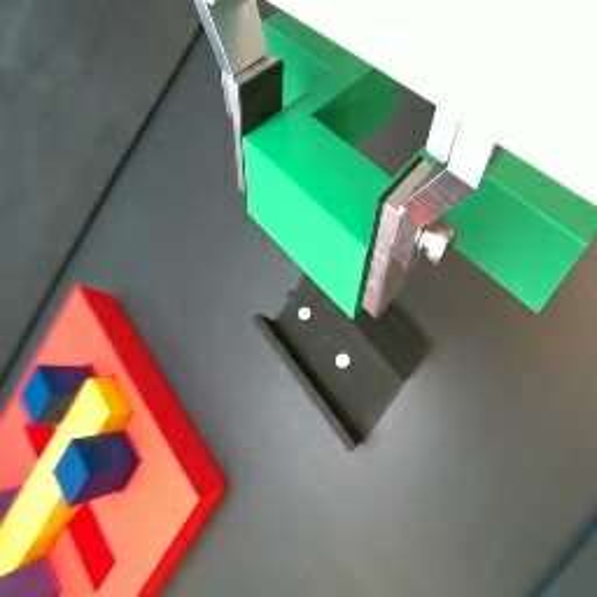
- Between the surface at (348, 201) and the surface at (549, 152), how far is it?
A: 16.7 cm
B: 24.8 cm
C: 11.3 cm
D: 7.6 cm
- D
- Between the surface at (92, 225) and the surface at (122, 232), how far is it?
A: 5.6 cm
B: 3.9 cm
- A
- Between the surface at (462, 232) and the surface at (460, 166), how far is it?
A: 3.8 cm
B: 7.3 cm
- B
- In this image, is the surface at (549, 152) over 10 cm away from the camera?
A: Yes
B: No
- B
